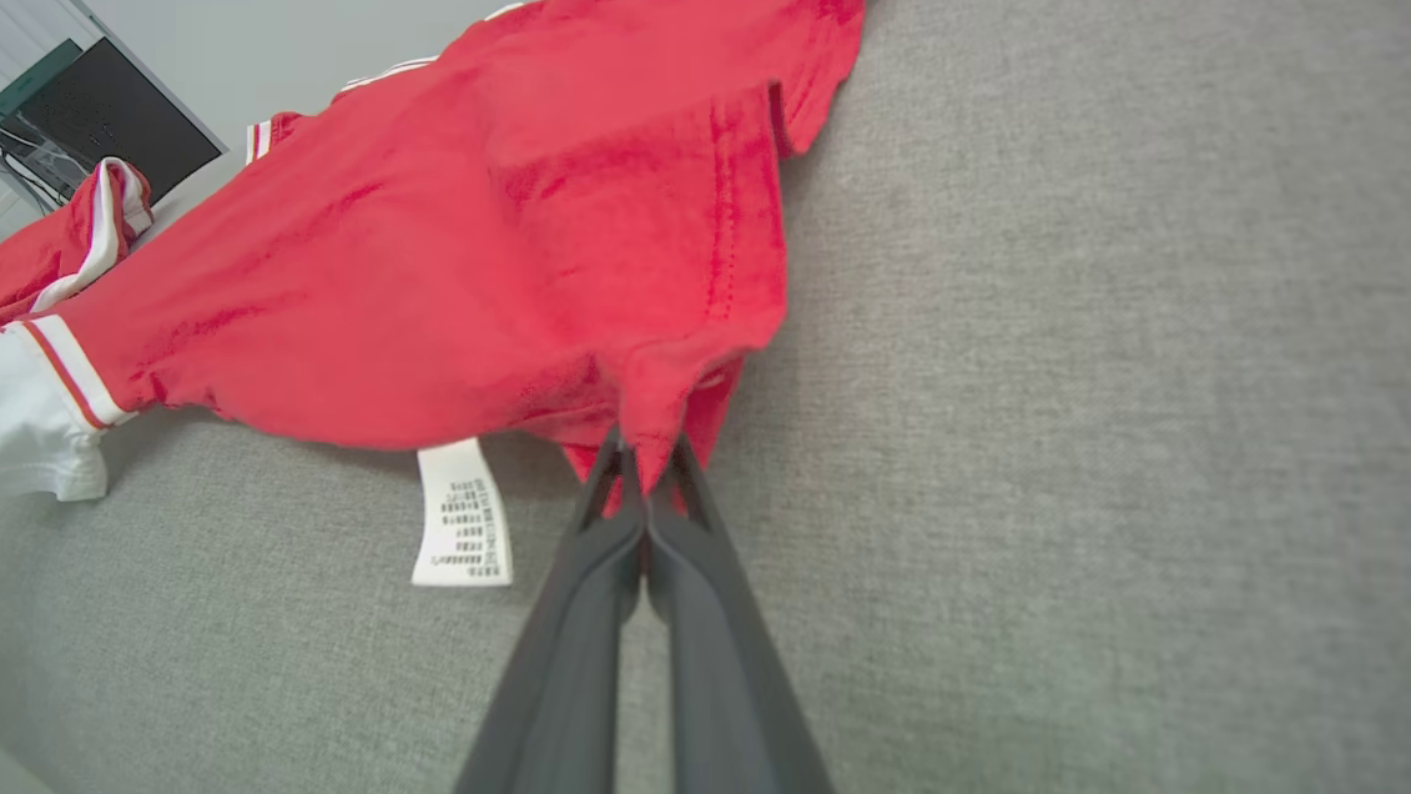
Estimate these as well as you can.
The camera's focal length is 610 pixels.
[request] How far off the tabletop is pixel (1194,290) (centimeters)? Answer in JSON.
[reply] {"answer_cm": 0.0}
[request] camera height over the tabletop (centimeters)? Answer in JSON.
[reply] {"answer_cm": 12.2}
